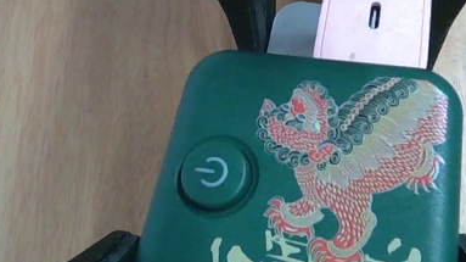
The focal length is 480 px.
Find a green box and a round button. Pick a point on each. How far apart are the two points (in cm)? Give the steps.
Green box: at (301, 238), depth ≈ 8.0 cm
Round button: at (217, 167), depth ≈ 8.4 cm
Difference in the image plane ≈ 1.8 cm
Depth difference = 8.4 - 8.0 = 0.4 cm
Straight-line distance = sqrt(difference in the image plane^2 + depth difference^2) = sqrt(1.8^2 + 0.4^2) = 1.8 cm
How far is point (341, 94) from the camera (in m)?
0.090
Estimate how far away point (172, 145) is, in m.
0.090
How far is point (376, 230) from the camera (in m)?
0.079
